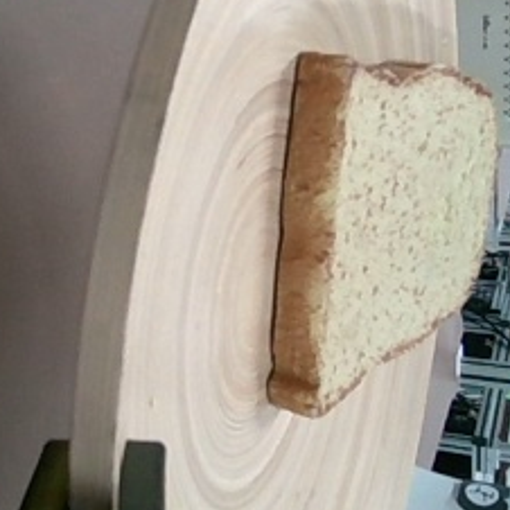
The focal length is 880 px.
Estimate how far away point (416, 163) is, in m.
0.292
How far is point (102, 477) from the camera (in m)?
0.136
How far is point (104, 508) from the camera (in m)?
0.136
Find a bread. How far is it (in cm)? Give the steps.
Position in the image: (389, 172)
Edges: (370, 367), (400, 64)
Size in the image = sqrt((400 - 370)^2 + (367 - 64)^2) = 304 px
Physical size: about 10.0 cm
Depth = focal length * physical size / size in the image = 880 * 10.0 / 304 = 28.9 cm
